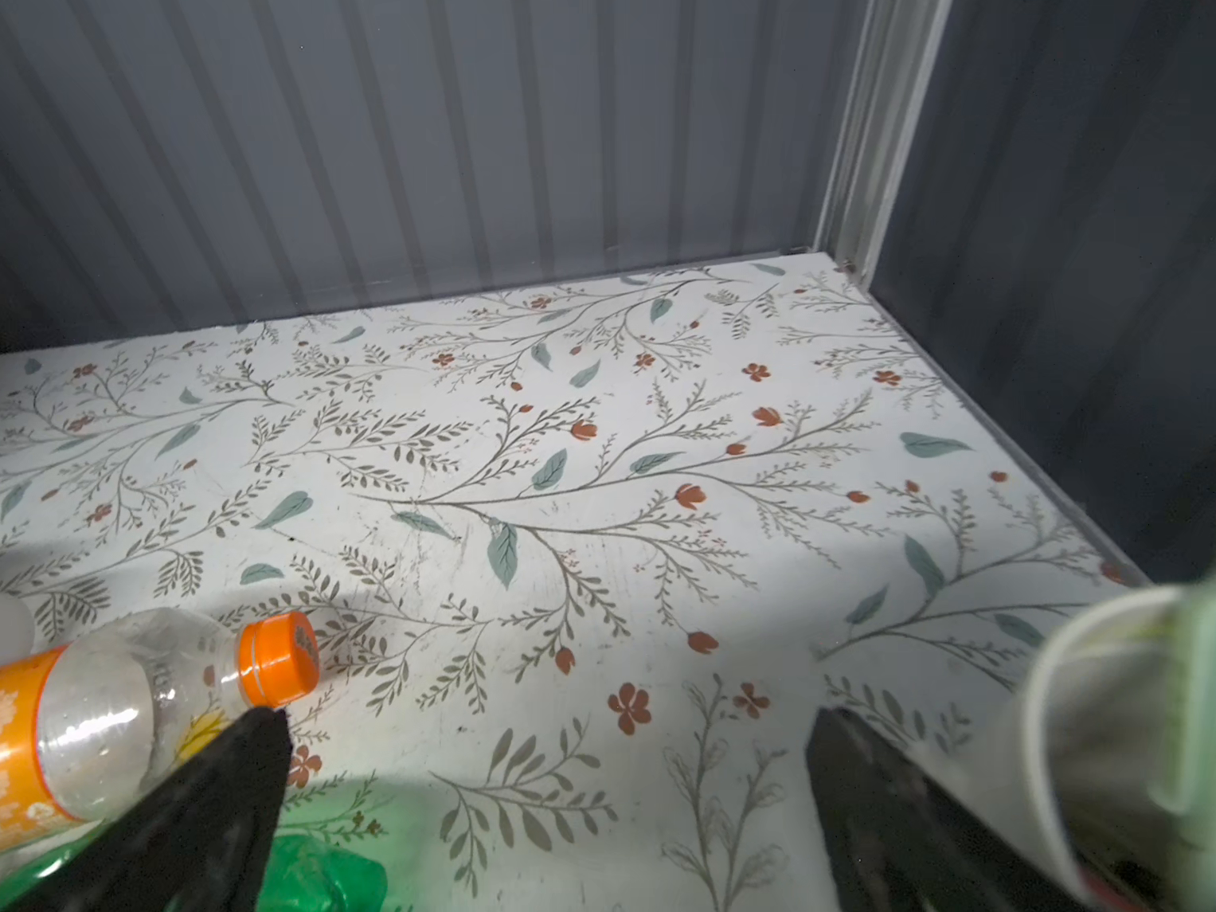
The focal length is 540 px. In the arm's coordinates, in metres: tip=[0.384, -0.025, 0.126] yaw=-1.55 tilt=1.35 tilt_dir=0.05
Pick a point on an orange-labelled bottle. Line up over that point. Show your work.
Orange-labelled bottle: pixel (21, 741)
Going straight down, the gripper lands at: (590, 905)
Gap right in the image ~ -0.187 m
Gap up in the image ~ 0.033 m
Image right, in the arm's axes = (cos(yaw), sin(yaw)) = (cos(-1.55), sin(-1.55)) = (0.021, -1.000)
Image up, in the arm's axes = (-sin(yaw), cos(yaw)) = (1.000, 0.021)
Move = gap right * image right + gap up * image up = -0.187 * (0.021, -1.000) + 0.033 * (1.000, 0.021) = (0.029, 0.188) m
New position = tip + move = (0.384, -0.025) + (0.029, 0.188) = (0.413, 0.163) m
Length of the move = sqrt(0.029**2 + 0.188**2) = 0.190 m
Already lined up (within 0.02 m)? 0.190 >= 0.02, so no
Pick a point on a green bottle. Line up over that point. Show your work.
Green bottle: pixel (319, 874)
Going straight down, the gripper lands at: (590, 905)
Gap right in the image ~ -0.081 m
Gap up in the image ~ 0.003 m
Image right, in the arm's axes = (cos(yaw), sin(yaw)) = (cos(-1.55), sin(-1.55)) = (0.021, -1.000)
Image up, in the arm's axes = (-sin(yaw), cos(yaw)) = (1.000, 0.021)
Move = gap right * image right + gap up * image up = -0.081 * (0.021, -1.000) + 0.003 * (1.000, 0.021) = (0.001, 0.081) m
New position = tip + move = (0.384, -0.025) + (0.001, 0.081) = (0.385, 0.056) m
Length of the move = sqrt(0.001**2 + 0.081**2) = 0.081 m
Already lined up (within 0.02 m)? 0.081 >= 0.02, so no
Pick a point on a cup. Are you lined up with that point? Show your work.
Cup: pixel (1106, 708)
Going straight down, the gripper lands at: (590, 905)
Gap right in the image ~ 0.124 m
Gap up in the image ~ 0.017 m
Image right, in the arm's axes = (cos(yaw), sin(yaw)) = (cos(-1.55), sin(-1.55)) = (0.021, -1.000)
Image up, in the arm's axes = (-sin(yaw), cos(yaw)) = (1.000, 0.021)
Move = gap right * image right + gap up * image up = 0.124 * (0.021, -1.000) + 0.017 * (1.000, 0.021) = (0.020, -0.124) m
New position = tip + move = (0.384, -0.025) + (0.020, -0.124) = (0.404, -0.149) m
Length of the move = sqrt(0.020**2 + (-0.124)**2) = 0.126 m
Lined up (within 0.02 m)? 0.126 >= 0.02, so no
